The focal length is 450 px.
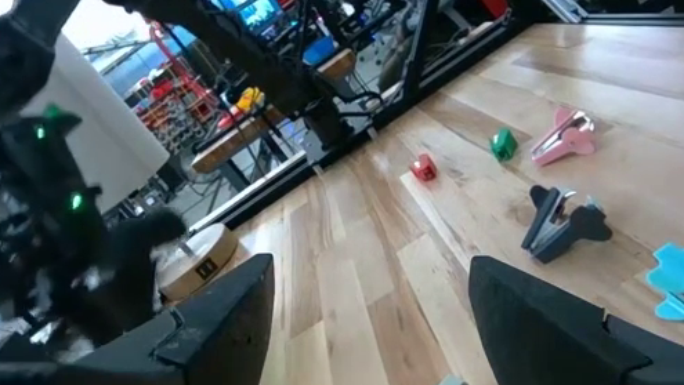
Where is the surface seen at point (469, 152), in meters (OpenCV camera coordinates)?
(0.144, -0.045, 0.511)

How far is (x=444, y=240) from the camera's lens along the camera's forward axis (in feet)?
1.33

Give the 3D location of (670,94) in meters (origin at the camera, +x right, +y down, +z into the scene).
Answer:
(0.281, -0.084, 0.384)

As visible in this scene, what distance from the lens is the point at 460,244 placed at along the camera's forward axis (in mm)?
386

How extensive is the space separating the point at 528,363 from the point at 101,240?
13.38 inches

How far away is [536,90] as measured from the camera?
53.7 cm

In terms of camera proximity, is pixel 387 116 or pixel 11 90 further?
pixel 387 116

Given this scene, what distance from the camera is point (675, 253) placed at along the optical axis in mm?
224

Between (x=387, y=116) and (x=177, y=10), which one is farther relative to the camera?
(x=387, y=116)

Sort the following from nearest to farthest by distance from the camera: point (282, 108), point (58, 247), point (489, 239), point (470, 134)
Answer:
point (58, 247) → point (489, 239) → point (470, 134) → point (282, 108)

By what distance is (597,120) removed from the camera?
41.6 centimetres

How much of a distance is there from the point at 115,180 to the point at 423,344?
0.47m

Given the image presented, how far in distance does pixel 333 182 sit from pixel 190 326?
2.040 ft

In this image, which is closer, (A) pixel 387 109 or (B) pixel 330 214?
(B) pixel 330 214

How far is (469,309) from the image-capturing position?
0.32 meters

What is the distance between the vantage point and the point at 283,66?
67.3cm

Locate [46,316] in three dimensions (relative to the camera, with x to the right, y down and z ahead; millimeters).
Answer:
(-233, 98, 343)

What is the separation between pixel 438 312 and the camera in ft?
1.11

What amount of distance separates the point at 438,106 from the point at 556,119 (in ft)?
0.84

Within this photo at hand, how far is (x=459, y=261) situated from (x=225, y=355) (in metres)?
0.32

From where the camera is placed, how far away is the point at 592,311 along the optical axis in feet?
0.25

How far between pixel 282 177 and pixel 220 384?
754mm

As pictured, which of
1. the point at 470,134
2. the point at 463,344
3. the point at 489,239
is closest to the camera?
the point at 463,344
